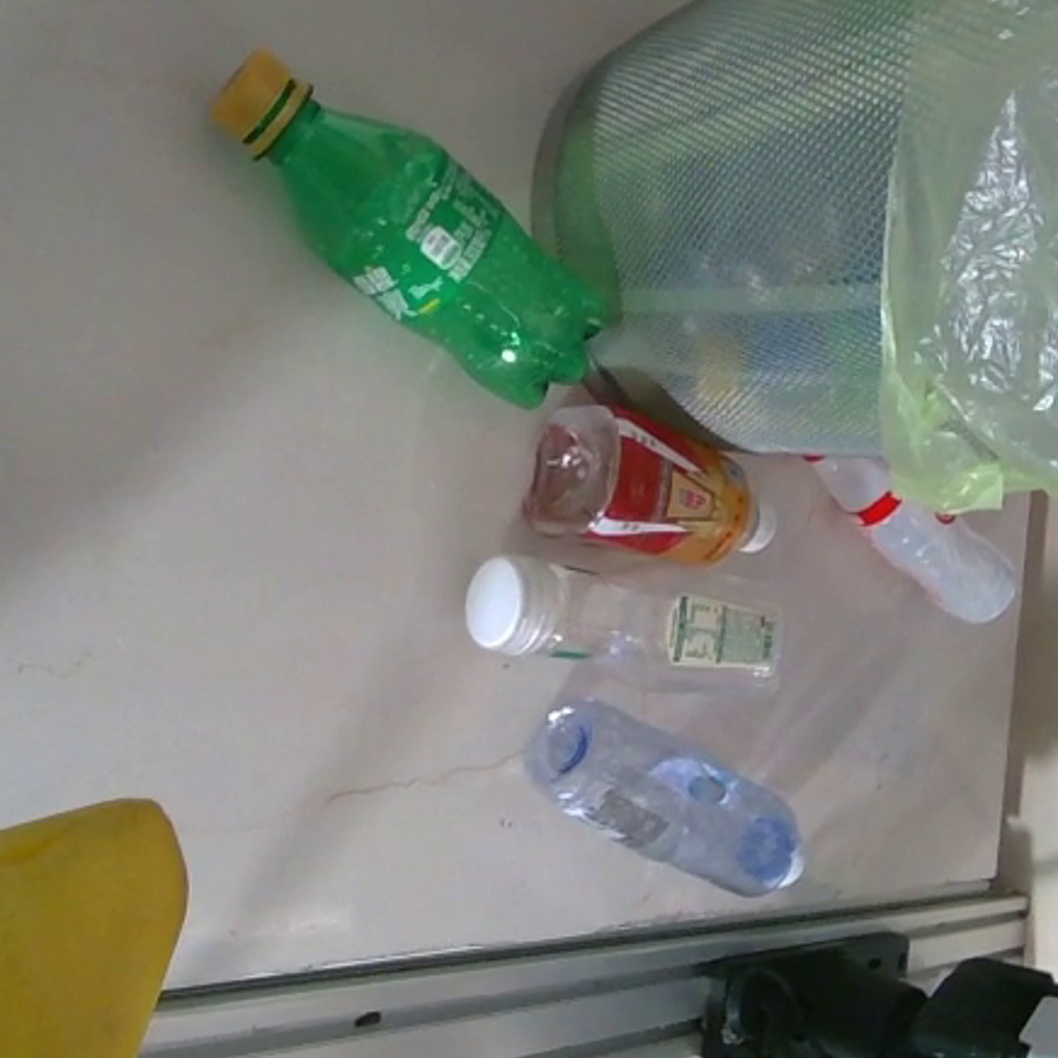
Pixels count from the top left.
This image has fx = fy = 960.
**In pixel coordinates, is x of the red-labelled bottle at pixel column 624, row 481 minus x of the green bottle at pixel column 399, row 219 positive or negative?**
positive

**After swapping the white-capped bottle at pixel column 683, row 639 with the green bottle at pixel column 399, row 219, is the white-capped bottle at pixel column 683, row 639 on the left or right side of the green bottle at pixel column 399, row 219, as seen by the camera?**
left

